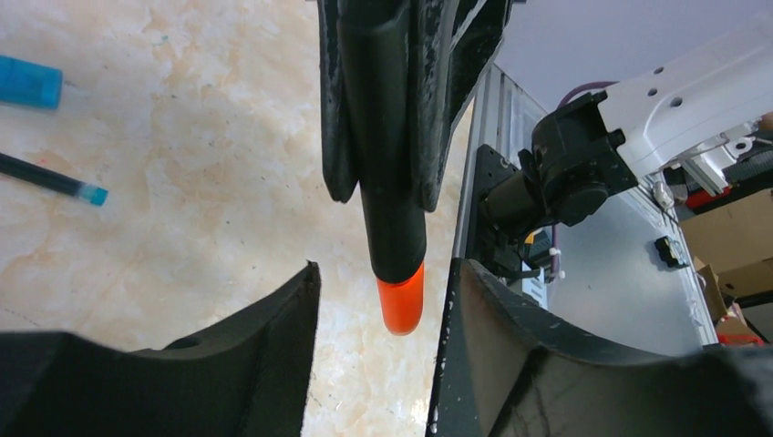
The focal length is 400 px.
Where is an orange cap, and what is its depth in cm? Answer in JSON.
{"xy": [401, 295], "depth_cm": 12.5}
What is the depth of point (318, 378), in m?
0.247
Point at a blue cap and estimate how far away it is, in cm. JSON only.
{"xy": [30, 81], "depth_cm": 20.7}
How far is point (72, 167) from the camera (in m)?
0.215
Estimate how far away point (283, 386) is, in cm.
9.7
